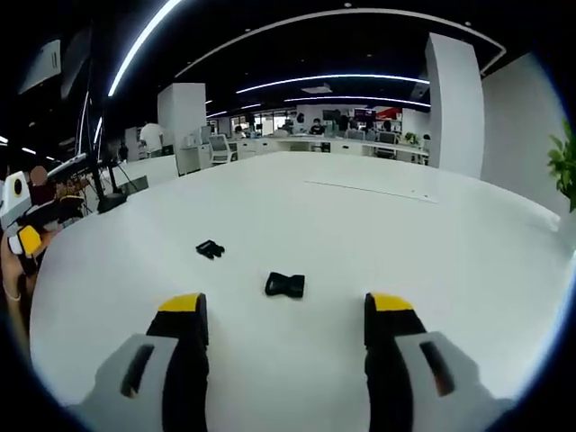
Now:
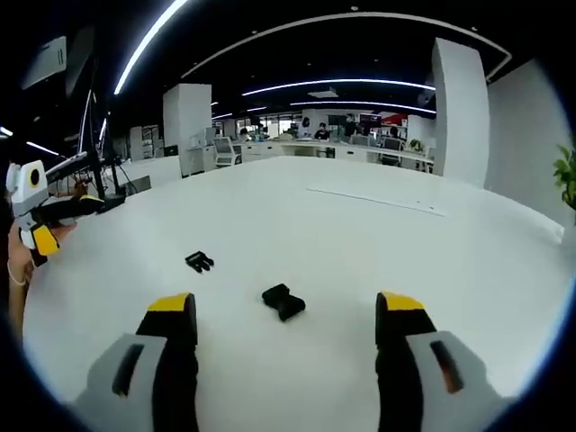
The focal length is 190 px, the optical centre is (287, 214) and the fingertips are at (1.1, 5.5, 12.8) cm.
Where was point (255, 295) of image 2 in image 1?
[262, 278]
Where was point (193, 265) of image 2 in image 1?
[204, 253]
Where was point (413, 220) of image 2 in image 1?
[408, 208]
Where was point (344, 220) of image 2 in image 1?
[342, 208]
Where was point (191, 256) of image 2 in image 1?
[201, 244]
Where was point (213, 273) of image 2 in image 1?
[224, 259]
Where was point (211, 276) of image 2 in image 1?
[222, 263]
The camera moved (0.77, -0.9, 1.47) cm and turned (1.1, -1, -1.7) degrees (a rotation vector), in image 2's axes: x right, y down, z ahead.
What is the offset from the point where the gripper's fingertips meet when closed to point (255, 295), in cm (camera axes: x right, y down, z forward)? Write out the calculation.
Match in image 1: (262, 278)
Lens distortion: too large to triangulate
Estimated depth ≈ 14.2 cm
Right of the camera ≈ -2.6 cm
Down from the camera ≈ 6.5 cm
Offset = (right, down, depth) - fingertips = (-2.6, 6.5, 14.2) - (1.1, 5.5, 12.8) = (-3.7, 1.0, 1.4) cm
Between the fingers? maybe
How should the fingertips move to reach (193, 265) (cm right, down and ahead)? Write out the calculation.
Match in image 1: (204, 253)
Lens distortion: too large to triangulate
Estimated depth ≈ 16.6 cm
Right of the camera ≈ -9.3 cm
Down from the camera ≈ 5.0 cm
Offset = (right, down, depth) - fingertips = (-9.3, 5.0, 16.6) - (1.1, 5.5, 12.8) = (-10.4, -0.5, 3.8) cm
Between the fingers? no
